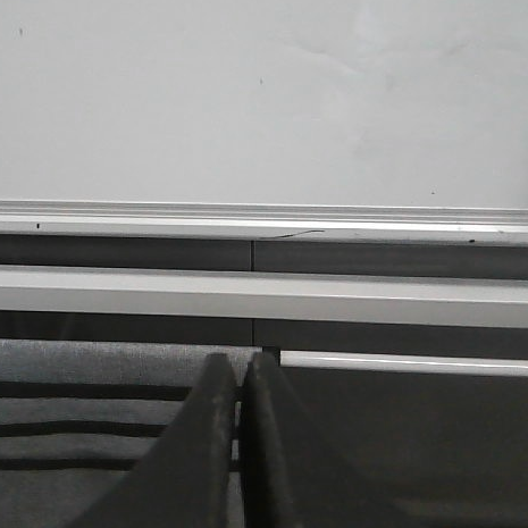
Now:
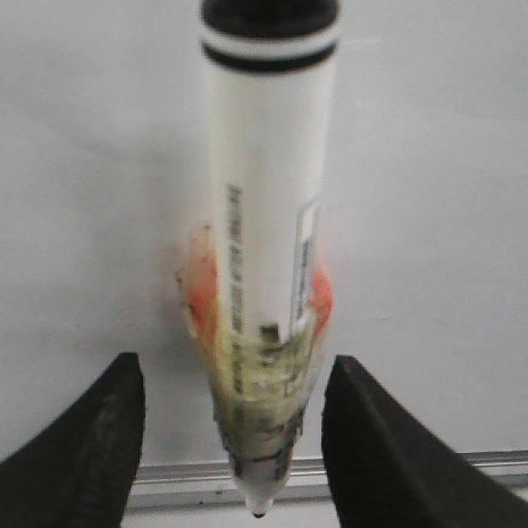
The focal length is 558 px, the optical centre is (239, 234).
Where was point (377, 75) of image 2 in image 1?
out of view
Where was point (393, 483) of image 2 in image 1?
on the gripper
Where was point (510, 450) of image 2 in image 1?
out of view
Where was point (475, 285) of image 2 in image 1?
out of view
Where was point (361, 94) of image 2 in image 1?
out of view
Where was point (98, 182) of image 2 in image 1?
out of view
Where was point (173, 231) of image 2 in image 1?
out of view
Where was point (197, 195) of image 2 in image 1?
out of view
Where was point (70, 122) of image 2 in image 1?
out of view
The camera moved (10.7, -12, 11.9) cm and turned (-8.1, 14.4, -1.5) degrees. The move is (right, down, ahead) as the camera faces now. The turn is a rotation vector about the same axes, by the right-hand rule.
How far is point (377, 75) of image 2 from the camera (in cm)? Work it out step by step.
In image 1: out of view, so can't triangulate
Depth ≈ 8.8 cm
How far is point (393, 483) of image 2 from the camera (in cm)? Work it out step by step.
In image 1: it moves with the camera, so can't triangulate
Depth ≈ 7.9 cm
